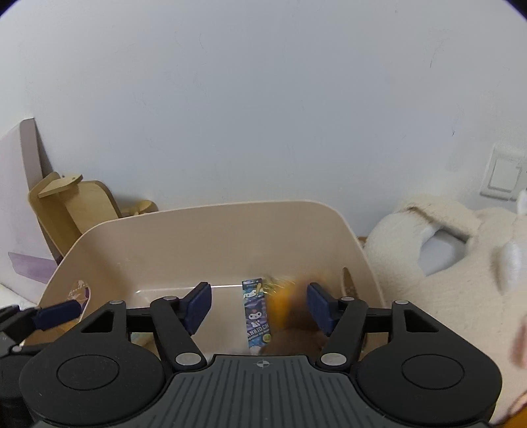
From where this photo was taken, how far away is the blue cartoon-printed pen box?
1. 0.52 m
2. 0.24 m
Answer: 2
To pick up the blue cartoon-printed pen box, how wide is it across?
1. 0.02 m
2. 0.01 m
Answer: 1
